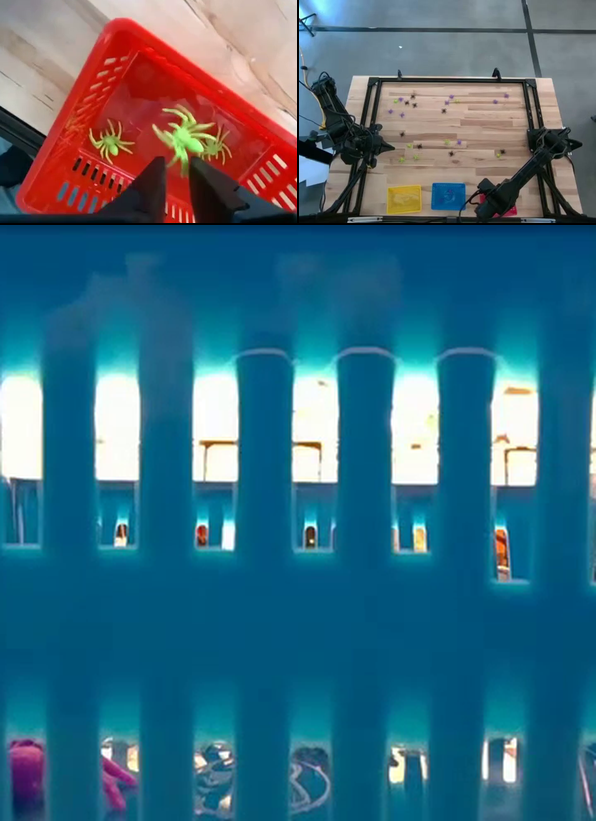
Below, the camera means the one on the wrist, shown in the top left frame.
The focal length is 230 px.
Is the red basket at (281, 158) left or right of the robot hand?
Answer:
right
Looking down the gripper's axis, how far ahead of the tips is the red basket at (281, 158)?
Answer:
5.0 cm
